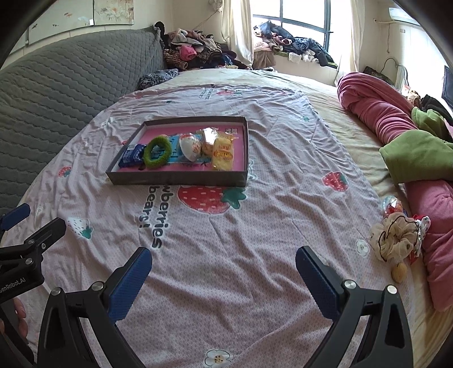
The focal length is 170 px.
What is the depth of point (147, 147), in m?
0.338
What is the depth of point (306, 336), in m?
0.131
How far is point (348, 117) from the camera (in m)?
0.546
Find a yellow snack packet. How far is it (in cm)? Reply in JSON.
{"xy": [224, 150], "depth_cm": 29.8}
